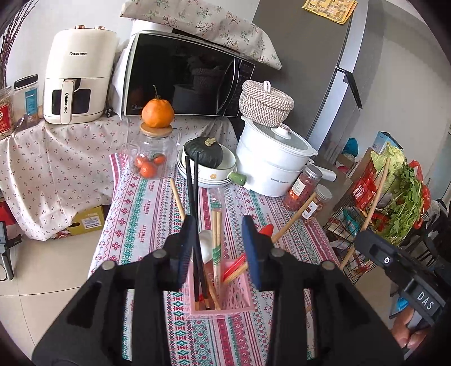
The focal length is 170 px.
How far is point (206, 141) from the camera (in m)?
0.445
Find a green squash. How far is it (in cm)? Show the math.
Pixel: (210, 151)
Opposite edges: (184, 149), (222, 154)
Span in pixels = sqrt((222 - 184)^2 + (154 - 149)^2) = 38 px
Physical span: about 10.0 cm
Depth = focal length * physical span / span in pixels = 170 * 10.0 / 38 = 44.7 cm
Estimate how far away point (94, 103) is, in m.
0.383
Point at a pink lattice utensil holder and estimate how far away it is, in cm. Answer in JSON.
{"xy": [235, 296], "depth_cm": 20.0}
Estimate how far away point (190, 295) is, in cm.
16.0
